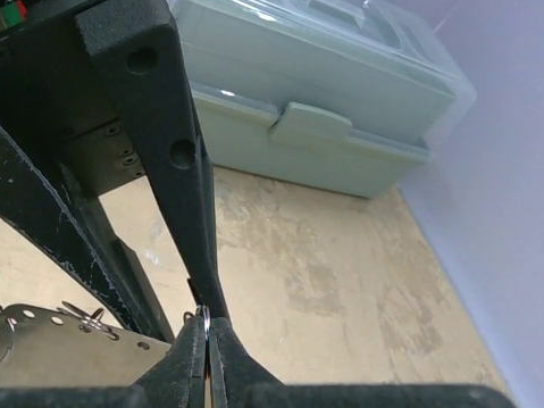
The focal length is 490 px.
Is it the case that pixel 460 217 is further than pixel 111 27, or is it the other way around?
pixel 460 217

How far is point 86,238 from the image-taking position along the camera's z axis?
14.4 centimetres

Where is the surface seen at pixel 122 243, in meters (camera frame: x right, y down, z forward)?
(-0.053, 0.014, 0.169)

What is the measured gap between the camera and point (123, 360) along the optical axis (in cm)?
15.8

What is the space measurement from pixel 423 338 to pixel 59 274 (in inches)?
17.65

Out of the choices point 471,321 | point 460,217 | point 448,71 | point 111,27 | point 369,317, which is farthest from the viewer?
point 460,217

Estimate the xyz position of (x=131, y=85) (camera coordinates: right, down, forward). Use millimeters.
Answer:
(-35, -29, 120)

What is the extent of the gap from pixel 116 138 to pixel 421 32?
64.4cm

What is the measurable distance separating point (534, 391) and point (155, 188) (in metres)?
0.69

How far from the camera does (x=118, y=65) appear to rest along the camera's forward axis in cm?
11.5

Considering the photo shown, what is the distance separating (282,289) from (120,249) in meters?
0.42

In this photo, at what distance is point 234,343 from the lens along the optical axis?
110 millimetres

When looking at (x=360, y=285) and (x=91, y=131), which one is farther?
(x=360, y=285)

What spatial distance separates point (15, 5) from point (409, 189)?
31.12 inches

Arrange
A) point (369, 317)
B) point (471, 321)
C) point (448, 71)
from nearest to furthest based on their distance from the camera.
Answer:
point (369, 317) < point (448, 71) < point (471, 321)

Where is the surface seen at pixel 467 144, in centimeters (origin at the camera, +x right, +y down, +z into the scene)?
(29.4, -8.9, 79.2)

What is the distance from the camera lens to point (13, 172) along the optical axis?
0.405ft

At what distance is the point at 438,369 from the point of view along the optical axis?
61.5cm

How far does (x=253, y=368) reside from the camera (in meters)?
0.10

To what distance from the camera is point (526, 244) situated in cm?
70.1

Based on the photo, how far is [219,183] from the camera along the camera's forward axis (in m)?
0.63

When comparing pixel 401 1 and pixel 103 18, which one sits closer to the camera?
pixel 103 18

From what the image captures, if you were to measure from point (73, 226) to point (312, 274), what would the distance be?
1.605 ft
